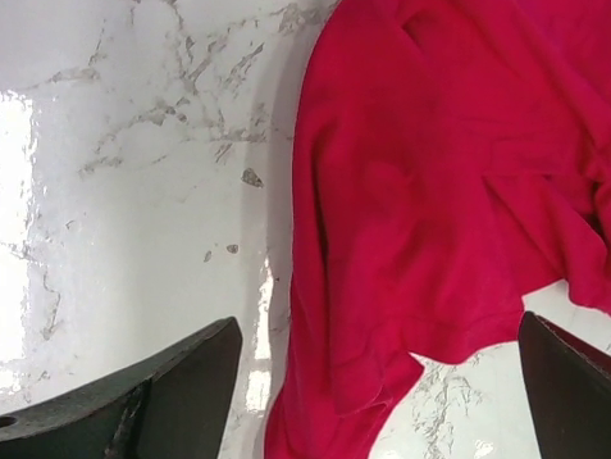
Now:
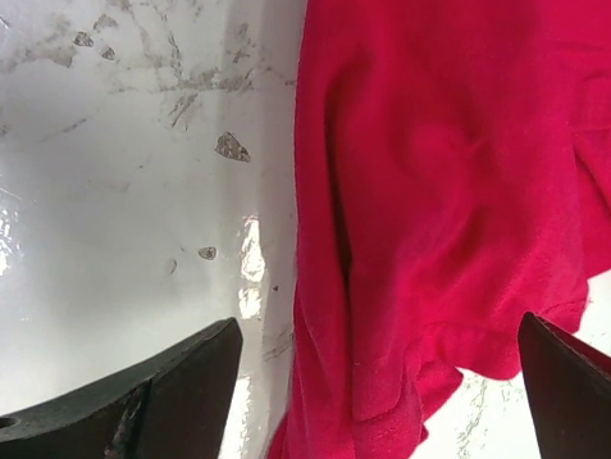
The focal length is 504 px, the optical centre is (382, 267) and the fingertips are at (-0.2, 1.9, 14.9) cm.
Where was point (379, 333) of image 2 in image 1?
[347, 298]
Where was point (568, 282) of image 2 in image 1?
[500, 288]
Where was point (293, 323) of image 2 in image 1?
[290, 303]
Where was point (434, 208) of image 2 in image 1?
[384, 217]
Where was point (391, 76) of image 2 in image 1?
[353, 133]
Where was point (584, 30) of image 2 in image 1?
[488, 109]
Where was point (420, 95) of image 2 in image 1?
[372, 145]
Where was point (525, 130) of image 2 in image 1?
[441, 166]
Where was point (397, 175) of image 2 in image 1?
[358, 194]
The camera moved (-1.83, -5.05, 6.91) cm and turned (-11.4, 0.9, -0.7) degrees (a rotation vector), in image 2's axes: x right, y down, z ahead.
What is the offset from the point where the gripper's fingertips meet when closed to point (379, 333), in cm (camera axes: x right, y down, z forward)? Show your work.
Same point in image 1: (347, 298)
Lens distortion: small
Without the rotation = (347, 298) rotated by (11.4, -0.9, 0.7) degrees = (339, 197)
Disparity in y = 197 - 333 = -136 px
Pixels from centre = 197 - 267 = -70 px
Depth = (focal length * move down - pixels from centre * move ahead) / disparity = (504 * (-5.05) - (-70) * 6.91) / (-136) = (-2545.2 - (-483.7)) / (-136) = -2061.5 / (-136) = 15.2 cm
Right of the camera = (x - centre x) * depth / focal length = (379 - 382) * 15.2 / 504 = -0.1 cm
Down from the camera = (y - centre y) * depth / focal length = (333 - 267) * 15.2 / 504 = 2.0 cm
Offset = (right, down, depth) - fingertips = (-0.1, 2.0, 15.2) - (-0.2, 1.9, 14.9) = (0.1, 0.1, 0.3) cm
Would the fingertips close on that exact spot? yes
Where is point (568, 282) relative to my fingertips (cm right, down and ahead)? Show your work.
Same point in image 1: (500, 288)
Lens distortion: small
Without the rotation = (500, 288) rotated by (11.4, -0.9, 0.7) degrees = (493, 189)
Disparity in y = 189 - 282 = -93 px
Pixels from centre = 189 - 267 = -78 px
Depth = (focal length * move down - pixels from centre * move ahead) / disparity = (504 * (-5.05) - (-78) * 6.91) / (-93) = (-2545.2 - (-538.98)) / (-93) = -2006.22 / (-93) = 21.6 cm
Right of the camera = (x - centre x) * depth / focal length = (568 - 382) * 21.6 / 504 = 8.0 cm
Down from the camera = (y - centre y) * depth / focal length = (282 - 267) * 21.6 / 504 = 0.6 cm
Offset = (right, down, depth) - fingertips = (8.0, 0.6, 21.6) - (-0.2, 1.9, 14.9) = (8.2, -1.3, 6.7) cm
Would the fingertips close on that exact spot? no
